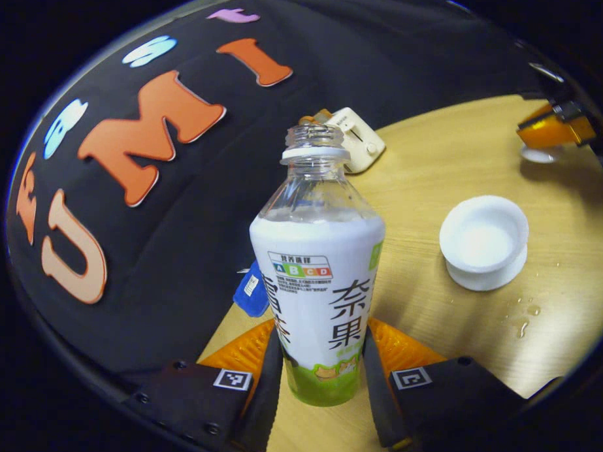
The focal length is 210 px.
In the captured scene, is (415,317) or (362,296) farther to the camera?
(415,317)

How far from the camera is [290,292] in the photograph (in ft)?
0.255

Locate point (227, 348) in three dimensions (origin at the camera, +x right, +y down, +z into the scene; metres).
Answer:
(-0.040, 0.071, 0.086)

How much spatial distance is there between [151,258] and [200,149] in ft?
0.540

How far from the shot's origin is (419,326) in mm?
146

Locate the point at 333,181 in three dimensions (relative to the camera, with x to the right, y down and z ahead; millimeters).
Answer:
(12, -20, 80)

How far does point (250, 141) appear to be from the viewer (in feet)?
0.829

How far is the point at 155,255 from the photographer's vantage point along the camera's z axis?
21.2 centimetres

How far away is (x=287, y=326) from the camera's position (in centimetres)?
8.7

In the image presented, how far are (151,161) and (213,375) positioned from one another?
25.5cm

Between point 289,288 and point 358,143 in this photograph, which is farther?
point 358,143

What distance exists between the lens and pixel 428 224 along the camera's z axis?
0.765 ft

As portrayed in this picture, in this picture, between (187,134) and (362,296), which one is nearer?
(362,296)

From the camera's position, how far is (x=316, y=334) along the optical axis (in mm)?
81

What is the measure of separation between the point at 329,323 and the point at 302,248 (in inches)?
1.63

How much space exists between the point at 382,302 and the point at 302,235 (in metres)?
0.178

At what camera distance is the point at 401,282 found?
0.199 meters

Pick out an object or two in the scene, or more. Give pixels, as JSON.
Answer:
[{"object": "teacup", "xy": [483, 240]}, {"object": "water bottle", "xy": [319, 279]}]
